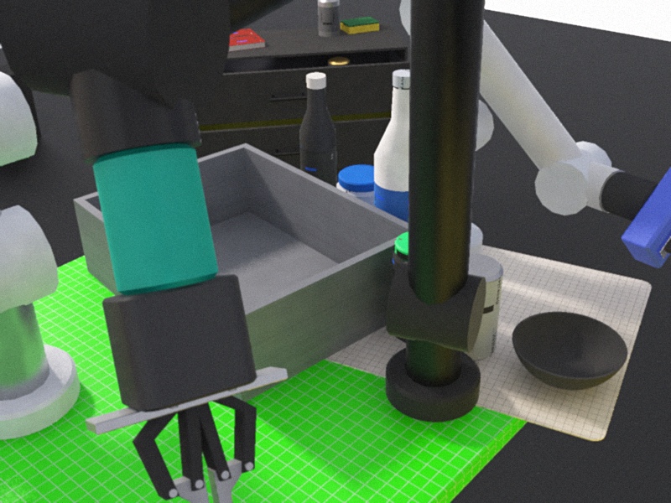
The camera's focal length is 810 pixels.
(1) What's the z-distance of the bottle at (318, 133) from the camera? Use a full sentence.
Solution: From the lens, the bottle at (318, 133) is about 128.6 cm away.
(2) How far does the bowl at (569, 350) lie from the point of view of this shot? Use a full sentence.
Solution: From where the picture was taken, the bowl at (569, 350) is about 101.4 cm away.
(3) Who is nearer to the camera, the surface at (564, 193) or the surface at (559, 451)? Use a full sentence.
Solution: Of the surface at (564, 193) and the surface at (559, 451), nearest the camera position is the surface at (564, 193).
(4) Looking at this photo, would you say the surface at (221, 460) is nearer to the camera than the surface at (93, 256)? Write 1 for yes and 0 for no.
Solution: 1
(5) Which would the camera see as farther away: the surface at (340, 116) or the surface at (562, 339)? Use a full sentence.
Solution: Of the surface at (340, 116) and the surface at (562, 339), the one sitting further away is the surface at (340, 116).
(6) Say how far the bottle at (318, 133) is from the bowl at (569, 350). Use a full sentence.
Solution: Between the bottle at (318, 133) and the bowl at (569, 350), the distance is 52.3 cm.
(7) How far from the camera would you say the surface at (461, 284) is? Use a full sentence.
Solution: The depth at the surface at (461, 284) is 85.2 cm.
